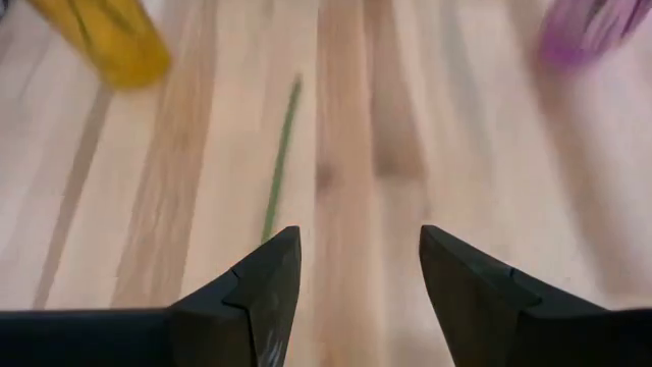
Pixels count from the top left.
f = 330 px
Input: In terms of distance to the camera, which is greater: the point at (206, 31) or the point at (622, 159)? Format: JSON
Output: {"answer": "point at (206, 31)"}
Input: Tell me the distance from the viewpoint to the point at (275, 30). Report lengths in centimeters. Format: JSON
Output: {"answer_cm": 32}
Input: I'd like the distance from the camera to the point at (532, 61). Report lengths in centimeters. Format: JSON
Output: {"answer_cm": 28}
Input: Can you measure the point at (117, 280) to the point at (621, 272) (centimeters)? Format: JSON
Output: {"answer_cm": 33}
